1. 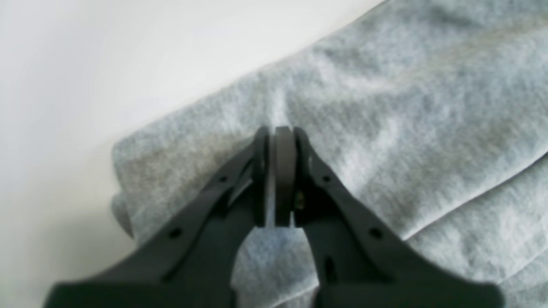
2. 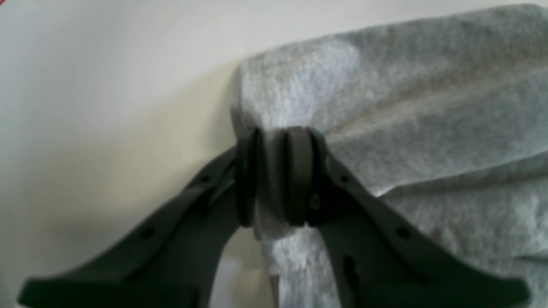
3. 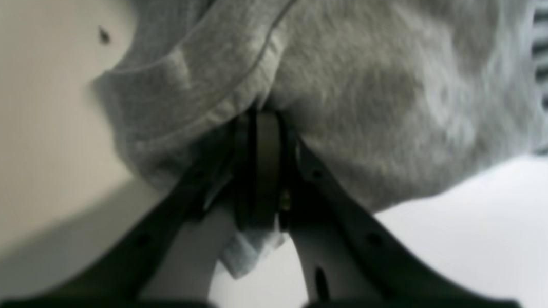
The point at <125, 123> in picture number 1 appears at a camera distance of 0.14 m.
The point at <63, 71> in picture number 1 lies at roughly 0.15 m from the camera.
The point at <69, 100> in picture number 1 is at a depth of 0.15 m.
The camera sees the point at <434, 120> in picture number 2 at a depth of 0.12 m.
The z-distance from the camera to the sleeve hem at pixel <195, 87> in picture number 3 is 0.10 m.
